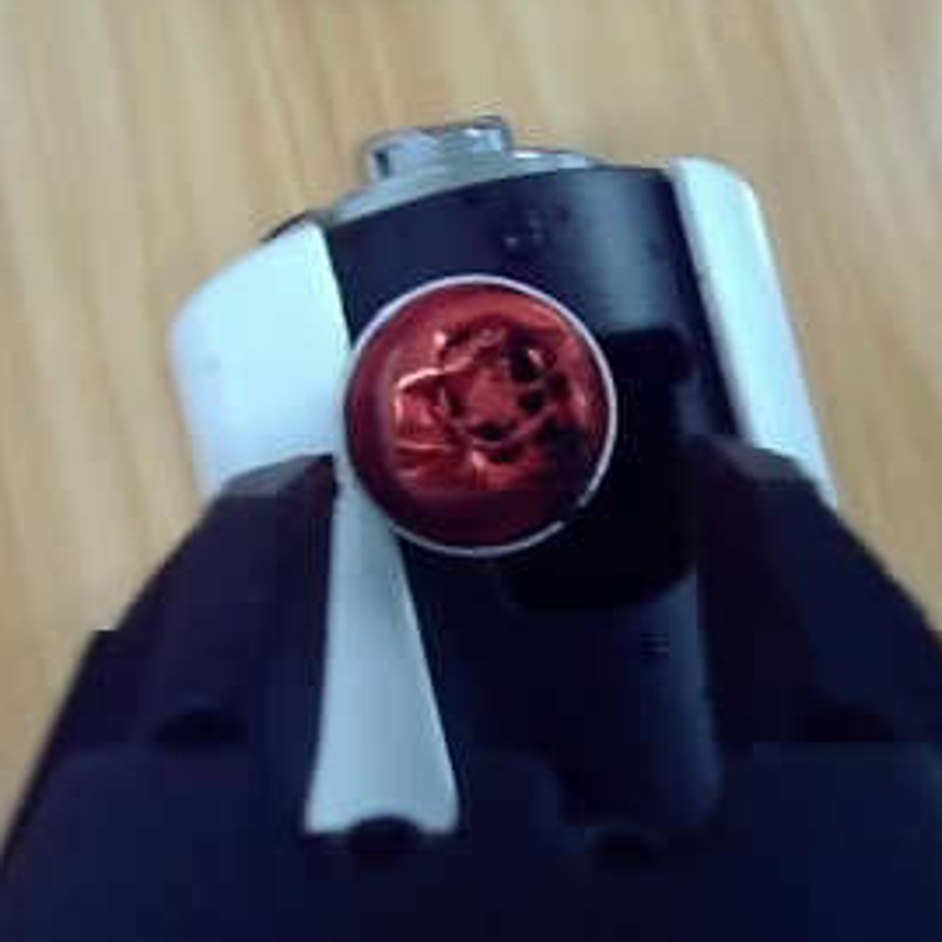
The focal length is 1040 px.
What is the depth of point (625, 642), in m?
0.134
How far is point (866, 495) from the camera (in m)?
0.381
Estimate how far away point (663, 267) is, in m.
0.144
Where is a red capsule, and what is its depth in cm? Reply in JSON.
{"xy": [481, 411], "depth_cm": 12.1}
